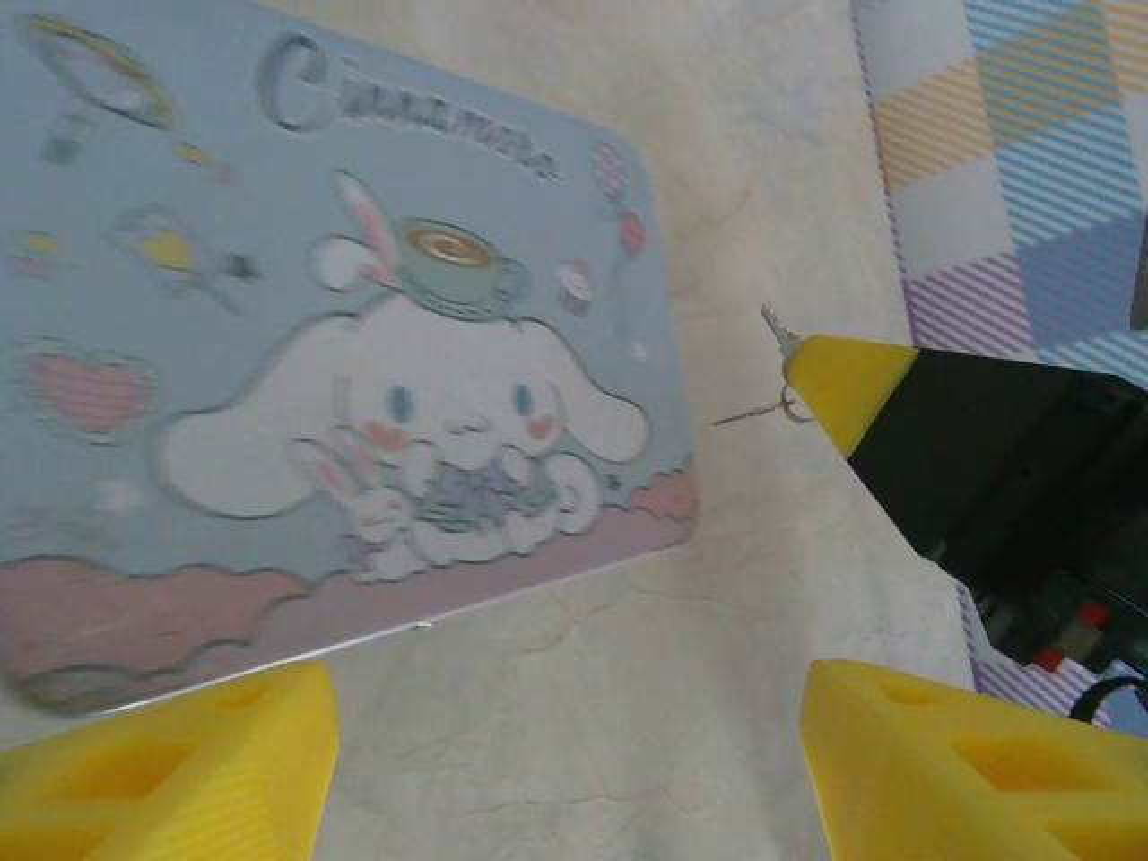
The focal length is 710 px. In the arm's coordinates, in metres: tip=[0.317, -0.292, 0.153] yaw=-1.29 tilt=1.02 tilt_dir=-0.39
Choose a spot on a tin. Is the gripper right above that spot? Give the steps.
Tin: pixel (216, 235)
Spot straight below the gripper: (345, 680)
Offset right in the image ≈ -0.035 m
Offset up in the image ≈ 0.079 m
Image right, in the arm's axes = (cos(yaw), sin(yaw)) = (cos(-1.29), sin(-1.29)) = (0.277, -0.961)
Image up, in the arm's axes = (-sin(yaw), cos(yaw)) = (0.961, 0.277)
Move = offset right * image right + offset up * image up = -0.035 * (0.277, -0.961) + 0.079 * (0.961, 0.277) = (0.066, 0.056) m
New position = tip + move = (0.317, -0.292) + (0.066, 0.056) = (0.383, -0.236) m
Distance to move = sqrt(0.066^2 + 0.056^2) = 0.087 m
Lined up (within 0.02 m)? 0.087 >= 0.02, so no
